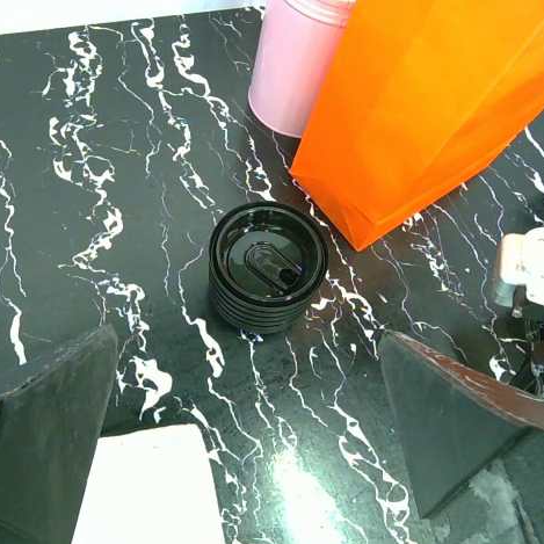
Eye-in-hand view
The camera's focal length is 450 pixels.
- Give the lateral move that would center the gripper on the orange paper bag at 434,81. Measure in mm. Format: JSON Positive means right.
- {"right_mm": 111}
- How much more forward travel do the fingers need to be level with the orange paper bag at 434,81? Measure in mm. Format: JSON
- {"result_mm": 196}
